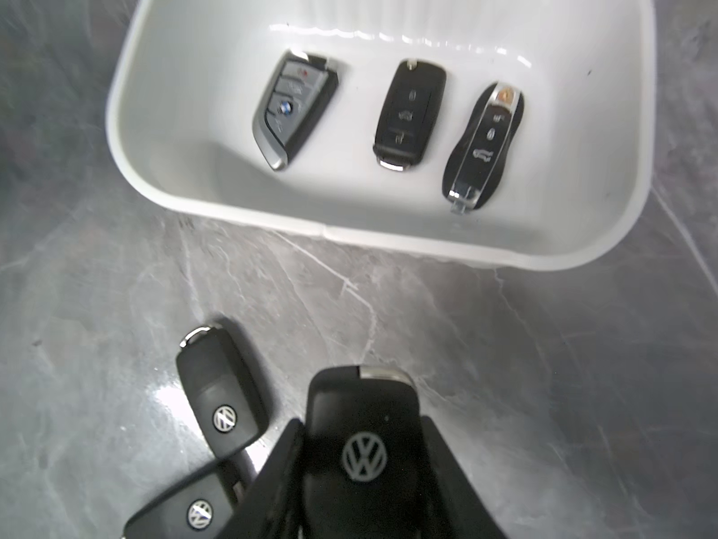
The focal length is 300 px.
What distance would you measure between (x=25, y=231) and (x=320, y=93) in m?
0.22

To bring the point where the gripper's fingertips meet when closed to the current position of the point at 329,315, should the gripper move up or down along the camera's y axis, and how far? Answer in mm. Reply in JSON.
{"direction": "up", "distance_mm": 22}

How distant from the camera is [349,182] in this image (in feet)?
0.64

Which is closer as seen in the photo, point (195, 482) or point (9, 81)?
point (195, 482)

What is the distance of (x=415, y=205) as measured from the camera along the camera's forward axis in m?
0.19

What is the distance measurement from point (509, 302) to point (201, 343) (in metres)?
0.18

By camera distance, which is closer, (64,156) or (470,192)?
(470,192)

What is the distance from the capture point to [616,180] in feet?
0.47

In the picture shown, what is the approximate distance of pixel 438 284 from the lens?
0.19 metres

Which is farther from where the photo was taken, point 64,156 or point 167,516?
point 64,156

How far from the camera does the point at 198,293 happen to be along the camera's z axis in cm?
19.1

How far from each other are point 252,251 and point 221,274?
0.96 inches

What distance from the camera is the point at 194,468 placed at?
177mm

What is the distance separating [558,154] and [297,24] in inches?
7.51

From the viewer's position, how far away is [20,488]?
0.583ft

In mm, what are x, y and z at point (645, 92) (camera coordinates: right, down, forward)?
(132, -76, 142)

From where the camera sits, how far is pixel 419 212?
0.623ft

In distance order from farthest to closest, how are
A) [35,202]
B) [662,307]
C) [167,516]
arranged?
[35,202]
[662,307]
[167,516]

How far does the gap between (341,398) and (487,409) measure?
0.429 feet

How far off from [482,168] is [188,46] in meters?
0.18

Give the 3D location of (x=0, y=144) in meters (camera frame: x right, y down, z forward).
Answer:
(-0.265, -0.086, 0.213)

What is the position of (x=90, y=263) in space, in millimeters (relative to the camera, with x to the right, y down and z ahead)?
(-180, -4, 197)

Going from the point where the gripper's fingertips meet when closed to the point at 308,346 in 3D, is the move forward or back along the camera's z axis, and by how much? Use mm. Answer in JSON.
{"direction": "forward", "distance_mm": 88}

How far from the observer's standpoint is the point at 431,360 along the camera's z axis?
0.591ft

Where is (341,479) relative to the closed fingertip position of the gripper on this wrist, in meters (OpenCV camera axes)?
(-0.002, -0.001, -0.021)

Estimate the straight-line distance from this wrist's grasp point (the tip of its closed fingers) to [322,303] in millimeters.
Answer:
98

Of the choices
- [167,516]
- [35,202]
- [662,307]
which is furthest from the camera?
[35,202]
